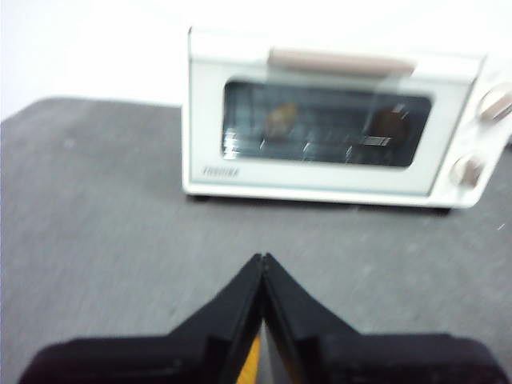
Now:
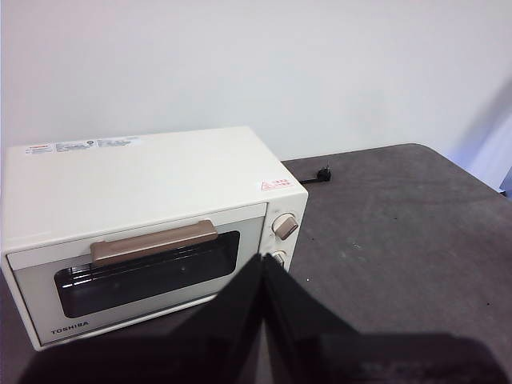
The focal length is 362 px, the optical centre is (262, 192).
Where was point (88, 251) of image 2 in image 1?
[264, 59]
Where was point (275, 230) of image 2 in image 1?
[482, 113]
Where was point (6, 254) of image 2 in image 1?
[189, 31]
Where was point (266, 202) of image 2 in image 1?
[483, 56]
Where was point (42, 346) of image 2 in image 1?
[190, 186]
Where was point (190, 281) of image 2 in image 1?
[354, 161]
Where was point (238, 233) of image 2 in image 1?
[431, 100]
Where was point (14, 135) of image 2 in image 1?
hidden
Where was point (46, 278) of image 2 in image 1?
[217, 84]
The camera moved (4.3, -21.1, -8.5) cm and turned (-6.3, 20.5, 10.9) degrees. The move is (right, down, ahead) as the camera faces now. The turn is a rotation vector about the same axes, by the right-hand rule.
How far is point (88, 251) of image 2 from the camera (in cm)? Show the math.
In image 1: (264, 59)
Lens distortion: small
Without the rotation = (264, 59) rotated by (6.3, -20.5, -10.9) degrees = (92, 14)
Parallax in y = 14 - 251 = -237 px
Pixels from centre = 14 - 192 = -178 px
Depth = (focal length * move down - pixels from centre * move ahead) / parallax = (362 * (-21.1) - (-178) * (-8.5)) / (-237) = (-7638.2 - 1513) / (-237) = -9151.2 / (-237) = 38.6 cm
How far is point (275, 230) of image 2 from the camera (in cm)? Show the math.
In image 1: (482, 113)
Lens distortion: small
Without the rotation = (482, 113) rotated by (6.3, -20.5, -10.9) degrees = (316, 58)
Parallax in y = 58 - 230 = -172 px
Pixels from centre = 58 - 192 = -134 px
Depth = (focal length * move down - pixels from centre * move ahead) / parallax = (362 * (-21.1) - (-134) * (-8.5)) / (-172) = (-7638.2 - 1139) / (-172) = -8777.2 / (-172) = 51.0 cm
